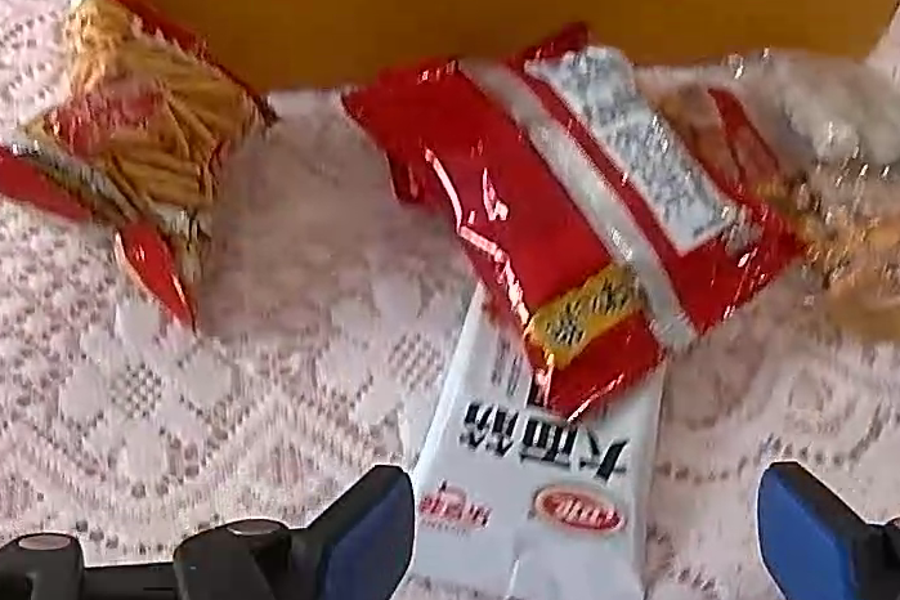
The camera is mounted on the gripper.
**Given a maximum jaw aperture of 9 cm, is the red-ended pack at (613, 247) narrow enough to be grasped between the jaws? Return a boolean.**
True

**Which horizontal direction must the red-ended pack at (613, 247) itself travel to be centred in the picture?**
Left

